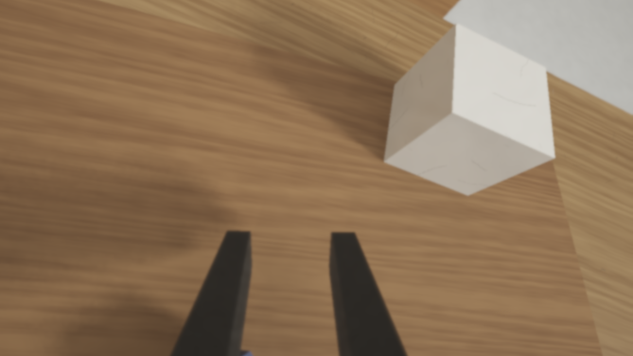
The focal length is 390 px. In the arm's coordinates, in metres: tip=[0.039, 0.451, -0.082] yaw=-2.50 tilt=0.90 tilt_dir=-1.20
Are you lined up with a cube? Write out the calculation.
Cube: at (470, 114)
Going straight down, the gripper lands at: (273, 258)
Error right in the picture ≈ 0.047 m
Error up in the picture ≈ 0.038 m
Picture right, in the arm's axes = (cos(yaw), sin(yaw)) = (cos(-2.50), sin(-2.50)) = (-0.801, -0.598)
Picture up, in the arm's axes = (-sin(yaw), cos(yaw)) = (0.598, -0.801)
Move = error right × picture right + error up × picture up = 0.047 × (-0.801, -0.598) + 0.038 × (0.598, -0.801) = (-0.015, -0.059) m
Goal = tip + move = (0.039, 0.451) + (-0.015, -0.059) = (0.024, 0.392) m
Length of the move = √((-0.015)² + (-0.059)²) = 0.061 m
Lined up (within 0.02 m)? 0.061 ≥ 0.02, so no
